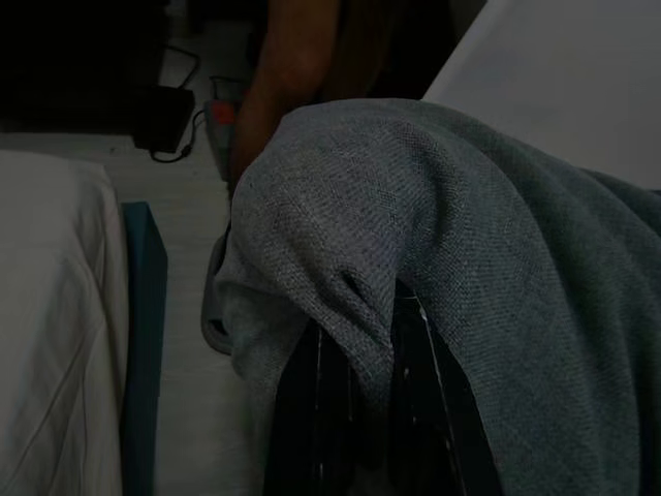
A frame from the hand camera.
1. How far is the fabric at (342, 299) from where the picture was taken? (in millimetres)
That's 75 millimetres.
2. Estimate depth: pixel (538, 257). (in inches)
Estimated at 4.3 inches.
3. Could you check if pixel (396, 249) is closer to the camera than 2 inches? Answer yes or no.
No.
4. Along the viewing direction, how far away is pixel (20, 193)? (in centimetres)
Its depth is about 48.8 centimetres.
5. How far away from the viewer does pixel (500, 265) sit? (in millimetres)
Looks like 102 millimetres.
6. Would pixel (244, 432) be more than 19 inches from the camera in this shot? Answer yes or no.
Yes.
